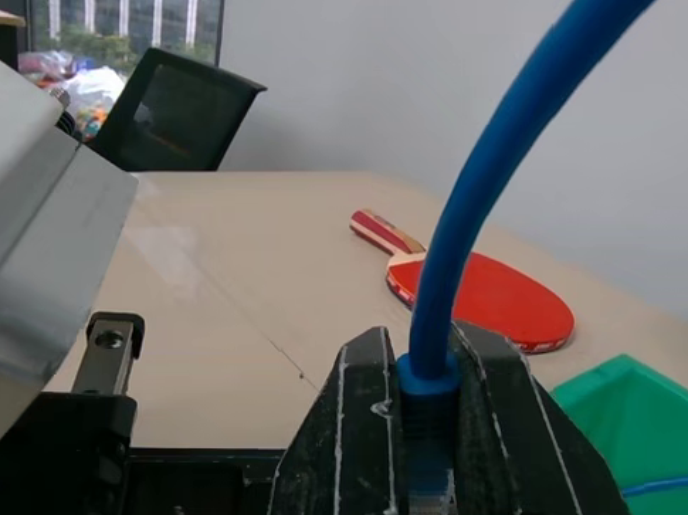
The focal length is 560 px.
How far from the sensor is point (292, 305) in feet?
1.39

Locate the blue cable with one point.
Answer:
(514, 128)

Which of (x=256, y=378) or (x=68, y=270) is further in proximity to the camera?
(x=256, y=378)

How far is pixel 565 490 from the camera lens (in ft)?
0.19

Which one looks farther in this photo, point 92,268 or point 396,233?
point 396,233

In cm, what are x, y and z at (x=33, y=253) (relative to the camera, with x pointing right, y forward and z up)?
(-4.2, 7.8, 0.1)

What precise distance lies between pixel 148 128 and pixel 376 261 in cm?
68.9

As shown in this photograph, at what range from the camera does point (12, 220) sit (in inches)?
3.04

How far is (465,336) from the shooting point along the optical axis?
83mm

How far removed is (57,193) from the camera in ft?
0.29

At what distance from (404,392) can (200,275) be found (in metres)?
0.38

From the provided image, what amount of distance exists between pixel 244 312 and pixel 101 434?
0.963 ft

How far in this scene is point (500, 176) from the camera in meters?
0.07

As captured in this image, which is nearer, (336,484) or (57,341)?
(336,484)

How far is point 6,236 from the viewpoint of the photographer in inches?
2.95

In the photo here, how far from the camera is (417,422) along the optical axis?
8.0 cm

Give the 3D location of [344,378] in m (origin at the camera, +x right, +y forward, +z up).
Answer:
(0.000, 0.075, -0.016)
